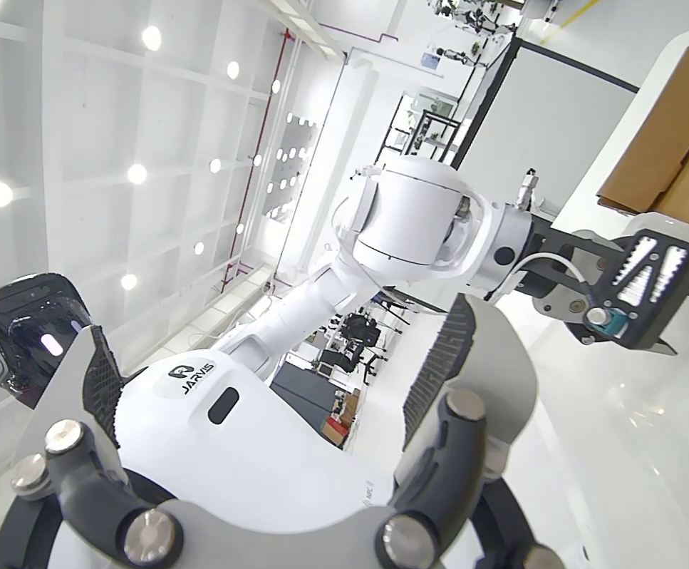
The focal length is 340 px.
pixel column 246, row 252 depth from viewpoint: 23.9 feet.
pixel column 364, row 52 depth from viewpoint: 20.3 feet.
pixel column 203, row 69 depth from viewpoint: 16.0 feet.
